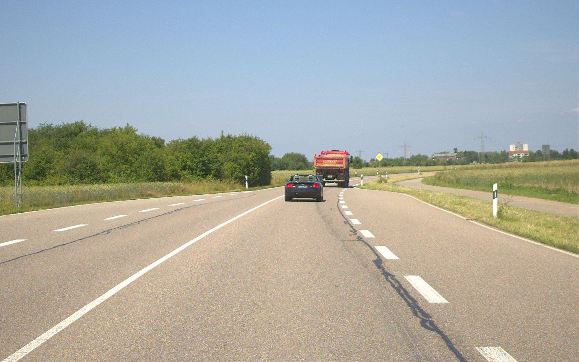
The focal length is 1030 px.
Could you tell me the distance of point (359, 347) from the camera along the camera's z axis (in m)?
8.93

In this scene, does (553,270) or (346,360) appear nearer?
(346,360)

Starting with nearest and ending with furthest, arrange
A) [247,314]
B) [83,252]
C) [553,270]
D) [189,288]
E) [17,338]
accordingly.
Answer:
1. [17,338]
2. [247,314]
3. [189,288]
4. [553,270]
5. [83,252]

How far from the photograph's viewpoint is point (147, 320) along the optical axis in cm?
1040

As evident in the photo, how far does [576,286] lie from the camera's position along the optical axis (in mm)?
13977

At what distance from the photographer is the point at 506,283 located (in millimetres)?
14233

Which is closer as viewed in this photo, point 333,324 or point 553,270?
point 333,324

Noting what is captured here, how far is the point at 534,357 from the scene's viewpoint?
338 inches

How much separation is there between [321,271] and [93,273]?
11.1 ft

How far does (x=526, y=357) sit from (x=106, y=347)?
11.6ft

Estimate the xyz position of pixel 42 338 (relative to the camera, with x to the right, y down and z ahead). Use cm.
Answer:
(-220, 144, 930)

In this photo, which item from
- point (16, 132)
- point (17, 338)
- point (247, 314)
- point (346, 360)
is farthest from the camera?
point (16, 132)

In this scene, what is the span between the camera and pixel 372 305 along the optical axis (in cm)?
1171

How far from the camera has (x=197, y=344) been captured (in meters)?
9.11

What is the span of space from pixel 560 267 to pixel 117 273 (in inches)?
285

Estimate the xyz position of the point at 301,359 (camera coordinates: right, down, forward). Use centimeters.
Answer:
(11, 145, 833)

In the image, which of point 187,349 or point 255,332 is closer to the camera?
point 187,349

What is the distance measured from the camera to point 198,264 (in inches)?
647

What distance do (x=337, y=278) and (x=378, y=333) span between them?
4902 millimetres

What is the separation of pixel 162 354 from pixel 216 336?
0.98 meters

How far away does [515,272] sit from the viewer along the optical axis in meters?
15.8

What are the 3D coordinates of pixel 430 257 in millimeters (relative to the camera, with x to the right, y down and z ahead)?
(2566, 1423, 18511)

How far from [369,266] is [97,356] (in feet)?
27.8
